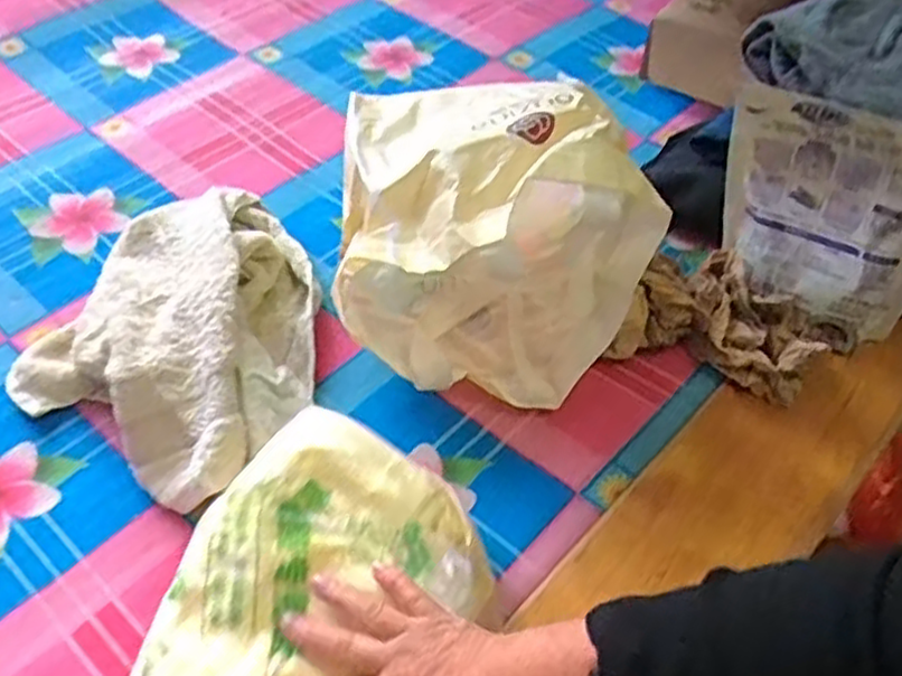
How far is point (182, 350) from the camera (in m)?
0.694
